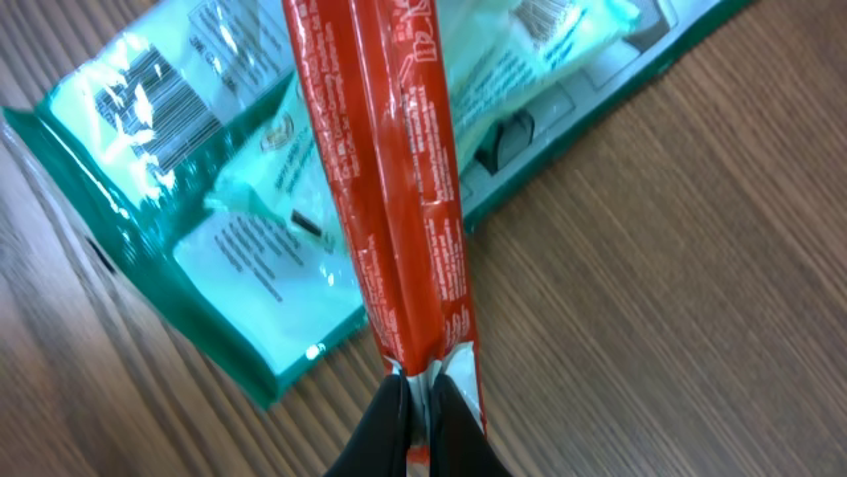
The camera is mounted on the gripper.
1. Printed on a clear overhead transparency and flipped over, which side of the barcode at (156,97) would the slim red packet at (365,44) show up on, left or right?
left
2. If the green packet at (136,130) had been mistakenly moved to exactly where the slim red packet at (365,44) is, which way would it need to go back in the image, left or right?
left
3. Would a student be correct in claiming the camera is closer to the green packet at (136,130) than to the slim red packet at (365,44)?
no
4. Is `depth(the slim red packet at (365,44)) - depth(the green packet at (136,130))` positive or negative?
negative
